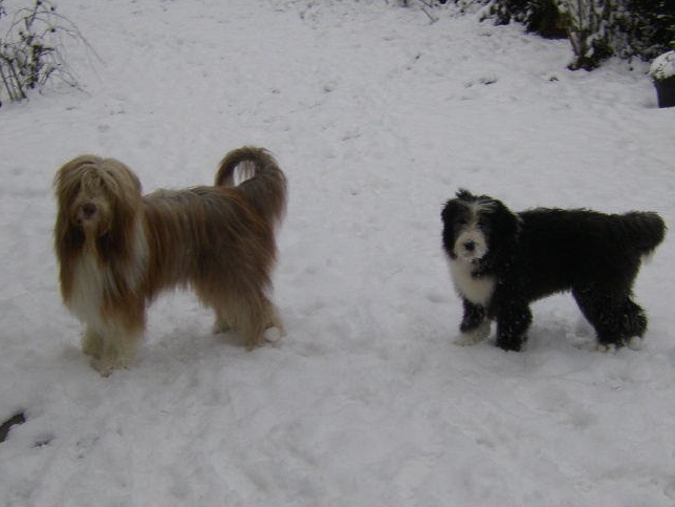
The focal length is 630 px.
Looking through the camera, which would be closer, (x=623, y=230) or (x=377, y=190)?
(x=623, y=230)

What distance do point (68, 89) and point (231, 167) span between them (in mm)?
4846

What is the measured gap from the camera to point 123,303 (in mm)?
3322

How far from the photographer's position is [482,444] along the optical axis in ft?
9.36

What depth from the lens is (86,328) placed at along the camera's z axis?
3581 millimetres

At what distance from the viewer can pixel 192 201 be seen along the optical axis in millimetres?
3523

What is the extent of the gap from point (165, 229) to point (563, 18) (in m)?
6.61

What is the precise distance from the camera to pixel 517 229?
3.40 m

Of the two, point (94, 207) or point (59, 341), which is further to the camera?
point (59, 341)

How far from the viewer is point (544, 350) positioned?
3.57 metres

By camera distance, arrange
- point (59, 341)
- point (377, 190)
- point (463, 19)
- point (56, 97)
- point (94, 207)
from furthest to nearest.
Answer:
point (463, 19) > point (56, 97) > point (377, 190) > point (59, 341) > point (94, 207)

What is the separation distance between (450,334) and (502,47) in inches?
239

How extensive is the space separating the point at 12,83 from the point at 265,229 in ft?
17.2

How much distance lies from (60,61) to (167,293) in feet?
20.4

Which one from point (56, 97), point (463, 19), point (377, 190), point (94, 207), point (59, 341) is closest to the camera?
point (94, 207)

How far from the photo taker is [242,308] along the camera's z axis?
3599 mm

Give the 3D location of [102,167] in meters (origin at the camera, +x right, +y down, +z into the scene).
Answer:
(-1.17, -0.43, 3.10)

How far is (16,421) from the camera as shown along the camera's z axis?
316 cm

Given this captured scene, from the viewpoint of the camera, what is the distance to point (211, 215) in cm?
352

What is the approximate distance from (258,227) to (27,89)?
5.40 metres

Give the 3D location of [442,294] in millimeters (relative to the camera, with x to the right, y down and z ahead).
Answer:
(712, 275, 4251)

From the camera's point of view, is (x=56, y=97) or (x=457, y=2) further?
(x=457, y=2)

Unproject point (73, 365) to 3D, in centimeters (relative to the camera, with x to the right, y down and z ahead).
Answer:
(-145, 62, 348)
